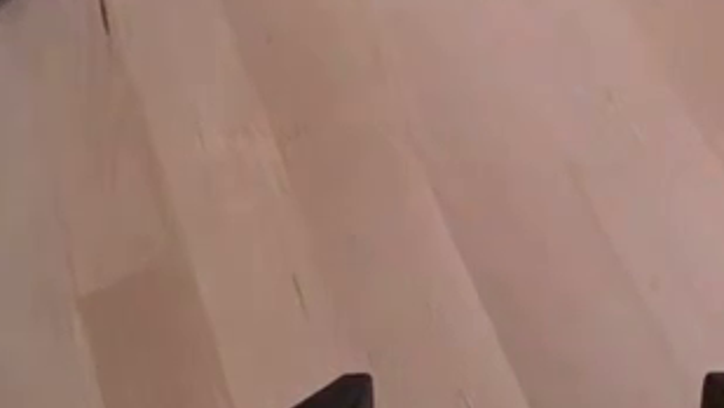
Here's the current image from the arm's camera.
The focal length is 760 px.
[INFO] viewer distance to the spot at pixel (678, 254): 24 centimetres
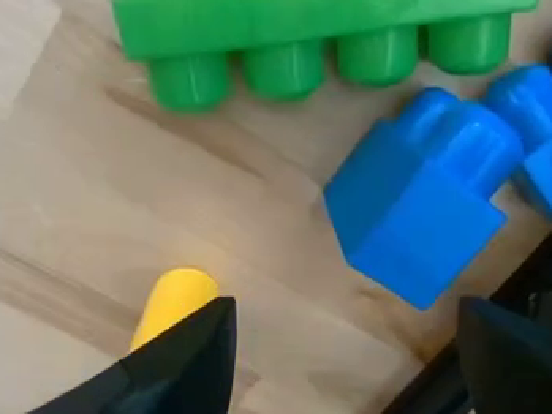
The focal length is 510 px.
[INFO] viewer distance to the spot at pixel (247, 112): 20 centimetres
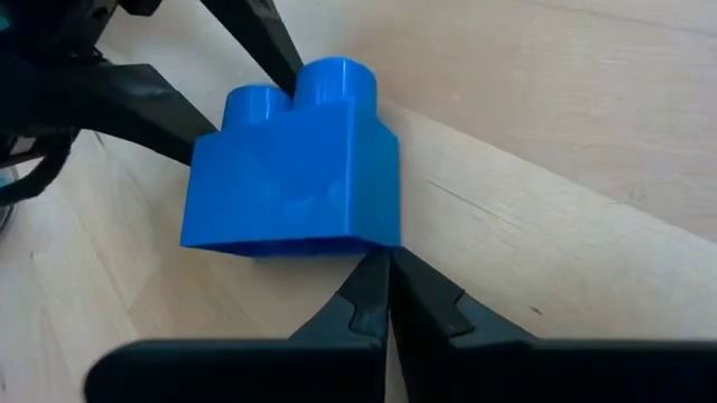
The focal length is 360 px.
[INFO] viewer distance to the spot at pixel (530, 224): 9 centimetres
